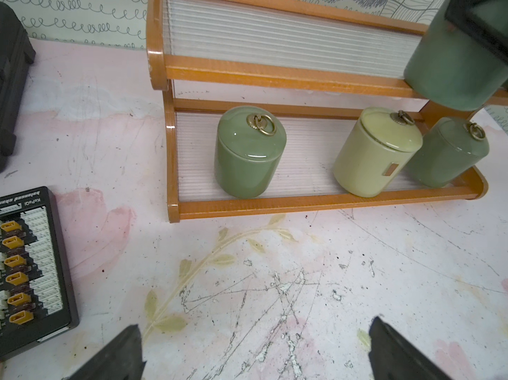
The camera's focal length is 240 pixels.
### You're trying to reach the black connector board near (19, 295). Move left or right?
left

### How much left-right adjustment before the fingers are lined up with the sage green canister near (251, 132)?
0.6 centimetres to the left

### How far must the jaws travel forward to reach the level of the black connector board near (19, 295)?
8.5 centimetres

### Based on the wrist camera, what up or down move of the end effector aligns it with the sage green canister near (251, 132)?
4.2 centimetres up

### Would the sage green canister near (251, 132) remain out ahead of the end effector after it moves 30 centimetres forward? Reply YES or NO.
NO

